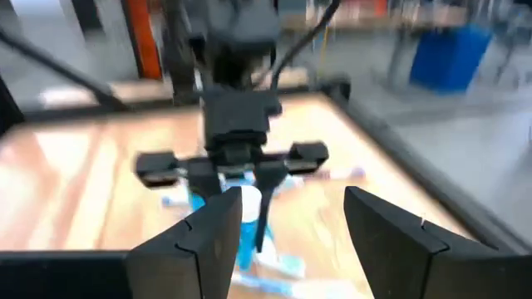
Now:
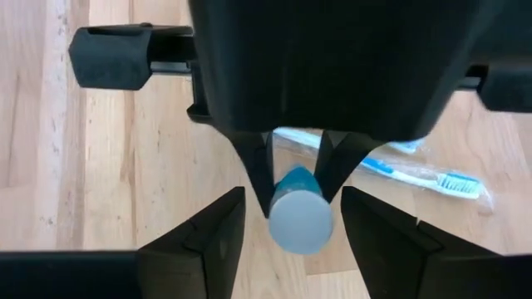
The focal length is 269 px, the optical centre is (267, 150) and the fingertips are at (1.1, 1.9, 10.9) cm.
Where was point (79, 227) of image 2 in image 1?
out of view
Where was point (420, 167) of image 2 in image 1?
[305, 284]
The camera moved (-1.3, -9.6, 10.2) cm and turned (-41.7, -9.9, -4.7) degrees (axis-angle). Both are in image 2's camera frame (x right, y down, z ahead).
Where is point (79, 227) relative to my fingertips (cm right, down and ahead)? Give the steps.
Match in image 1: out of view, so can't triangulate
Estimated depth ~ 23.0 cm
Right of the camera ~ -16.3 cm
Down from the camera ~ 6.7 cm
Offset = (right, down, depth) - fingertips = (-16.3, 6.7, 23.0) - (1.1, 1.9, 10.9) = (-17.4, 4.8, 12.1) cm
Would closing now pinch that exact spot? no
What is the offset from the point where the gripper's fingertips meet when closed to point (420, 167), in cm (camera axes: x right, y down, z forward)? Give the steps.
Match in image 1: (305, 284)
Lens distortion: small
Without the rotation = (305, 284) rotated by (41.7, 9.9, 4.7) degrees = (348, 82)
Shift in y = 82 - 167 = -85 px
Pixels from centre = 82 - 150 = -68 px
Depth = (focal length * move down - pixels from centre * move ahead) / shift = (269 * (-9.6) - (-68) * 10.2) / (-85) = (-2582.4 - (-693.6)) / (-85) = -1888.8 / (-85) = 22.2 cm
Right of the camera ~ 12.8 cm
Down from the camera ~ 1.4 cm
Offset = (right, down, depth) - fingertips = (12.8, 1.4, 22.2) - (1.1, 1.9, 10.9) = (11.7, -0.5, 11.3) cm
Would closing now pinch that exact spot? no
